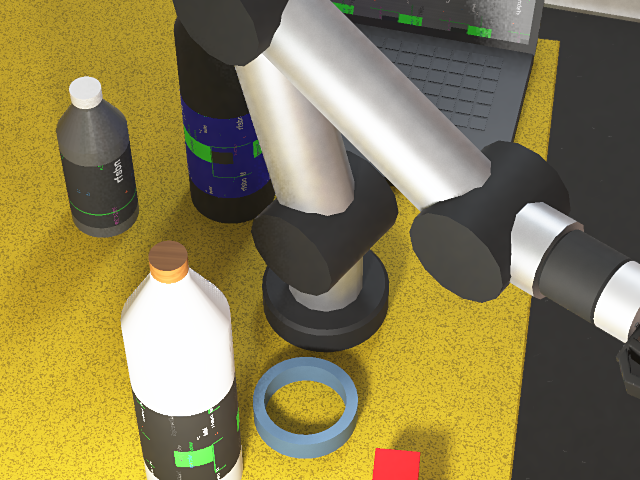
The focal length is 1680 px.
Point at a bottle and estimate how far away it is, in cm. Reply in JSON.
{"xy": [97, 162], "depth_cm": 161.2}
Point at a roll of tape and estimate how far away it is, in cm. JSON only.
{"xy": [305, 373], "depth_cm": 157.7}
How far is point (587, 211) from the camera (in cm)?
288.0
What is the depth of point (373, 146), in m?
1.371
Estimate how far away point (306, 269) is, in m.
1.520
